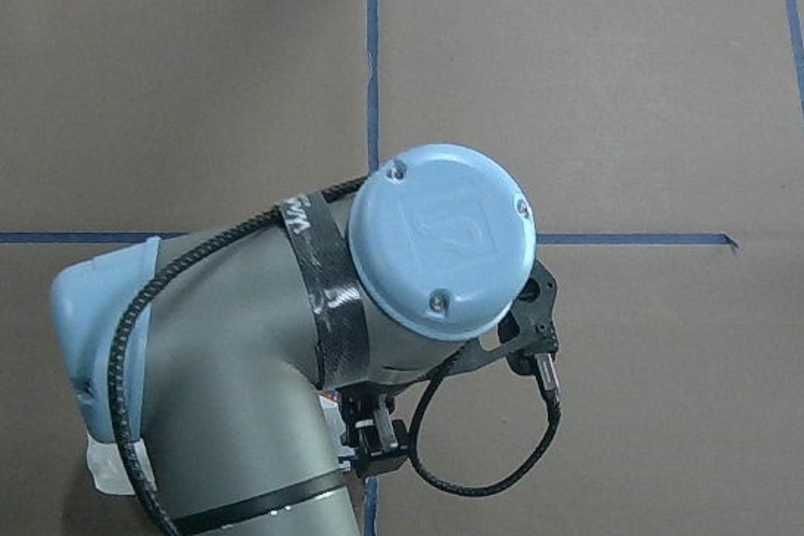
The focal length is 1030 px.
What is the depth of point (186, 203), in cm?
90.5
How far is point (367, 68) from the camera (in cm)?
95.8
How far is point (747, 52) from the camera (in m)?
0.972
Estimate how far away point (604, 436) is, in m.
0.834
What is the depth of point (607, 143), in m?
0.935
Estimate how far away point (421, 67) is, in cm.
96.6
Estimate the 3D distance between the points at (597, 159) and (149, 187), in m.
0.402
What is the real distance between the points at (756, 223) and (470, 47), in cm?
31.0
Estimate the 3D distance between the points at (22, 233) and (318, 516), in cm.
59.7
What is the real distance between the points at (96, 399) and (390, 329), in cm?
12.0
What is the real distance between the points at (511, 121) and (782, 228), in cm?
25.8
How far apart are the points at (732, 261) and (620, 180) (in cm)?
12.2
